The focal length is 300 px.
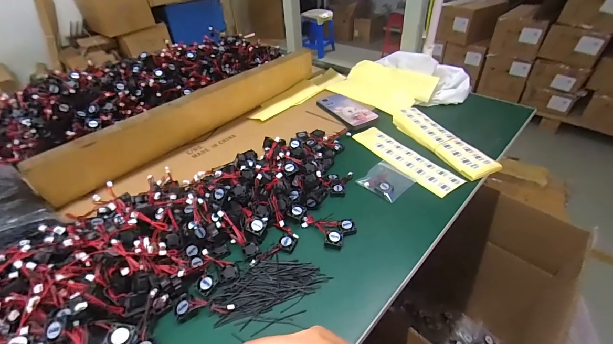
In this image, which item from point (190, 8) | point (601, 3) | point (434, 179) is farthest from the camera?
point (190, 8)

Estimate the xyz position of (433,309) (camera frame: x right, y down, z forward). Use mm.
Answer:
(429, 464, 1001)

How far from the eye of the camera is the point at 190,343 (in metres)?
0.35

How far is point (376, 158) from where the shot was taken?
59.1cm

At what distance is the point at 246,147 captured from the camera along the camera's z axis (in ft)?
2.07

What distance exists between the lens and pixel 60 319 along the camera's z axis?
325 mm

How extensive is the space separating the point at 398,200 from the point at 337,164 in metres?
0.14

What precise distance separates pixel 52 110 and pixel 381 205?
0.71 metres

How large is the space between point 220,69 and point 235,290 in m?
0.71

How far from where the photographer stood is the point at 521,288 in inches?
30.49

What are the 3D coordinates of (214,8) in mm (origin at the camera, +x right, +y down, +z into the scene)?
(-741, -1322, 2402)

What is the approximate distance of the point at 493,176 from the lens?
1.01m

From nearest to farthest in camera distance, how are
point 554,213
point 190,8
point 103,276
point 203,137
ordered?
1. point 103,276
2. point 203,137
3. point 554,213
4. point 190,8

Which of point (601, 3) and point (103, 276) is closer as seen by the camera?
point (103, 276)

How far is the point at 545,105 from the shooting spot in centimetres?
144.2

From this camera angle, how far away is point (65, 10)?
2117 mm

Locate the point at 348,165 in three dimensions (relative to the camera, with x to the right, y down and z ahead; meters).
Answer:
(0.081, -0.012, 0.576)

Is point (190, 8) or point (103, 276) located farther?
point (190, 8)

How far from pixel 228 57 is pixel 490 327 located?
1167mm

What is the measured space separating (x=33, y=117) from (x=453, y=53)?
6.446ft

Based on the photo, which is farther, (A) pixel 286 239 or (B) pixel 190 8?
(B) pixel 190 8

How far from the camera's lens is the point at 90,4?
1.94 meters

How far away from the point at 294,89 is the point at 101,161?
485 millimetres
